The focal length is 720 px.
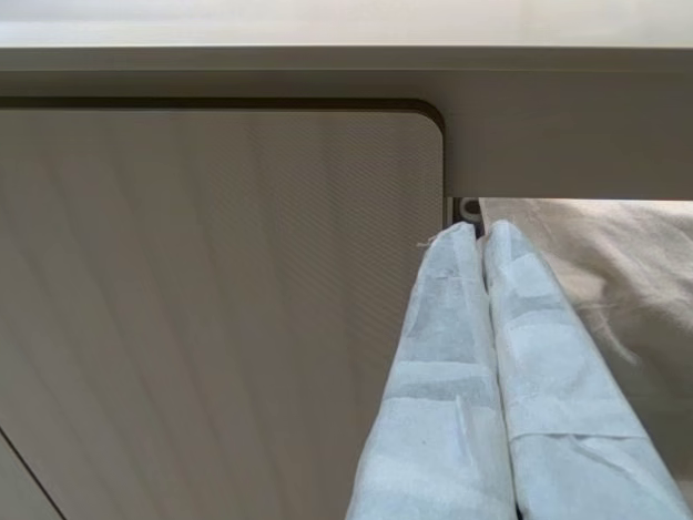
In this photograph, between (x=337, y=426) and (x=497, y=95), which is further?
(x=337, y=426)

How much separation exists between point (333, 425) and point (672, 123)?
0.368 meters

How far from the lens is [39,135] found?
0.461 metres

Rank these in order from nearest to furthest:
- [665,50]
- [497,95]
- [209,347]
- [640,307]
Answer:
1. [665,50]
2. [497,95]
3. [209,347]
4. [640,307]

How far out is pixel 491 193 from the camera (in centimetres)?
46.4

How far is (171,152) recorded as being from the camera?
1.490ft

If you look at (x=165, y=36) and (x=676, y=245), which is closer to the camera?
(x=165, y=36)

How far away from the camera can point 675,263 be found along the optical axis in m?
0.686

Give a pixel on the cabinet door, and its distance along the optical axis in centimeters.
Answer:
(129, 354), 59.1 centimeters

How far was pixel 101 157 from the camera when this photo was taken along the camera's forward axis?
1.525ft

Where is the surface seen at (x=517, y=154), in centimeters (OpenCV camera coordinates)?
(10.6, -6.4, 43.9)

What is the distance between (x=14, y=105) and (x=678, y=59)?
15.05 inches

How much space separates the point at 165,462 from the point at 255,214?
0.329 meters

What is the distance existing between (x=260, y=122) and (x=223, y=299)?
155mm

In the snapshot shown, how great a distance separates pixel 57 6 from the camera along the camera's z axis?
0.477 meters

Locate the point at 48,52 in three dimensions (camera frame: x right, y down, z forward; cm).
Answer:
(-16.6, -11.6, 43.0)

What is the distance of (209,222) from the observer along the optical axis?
48.7 centimetres

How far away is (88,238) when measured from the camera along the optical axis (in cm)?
51.3
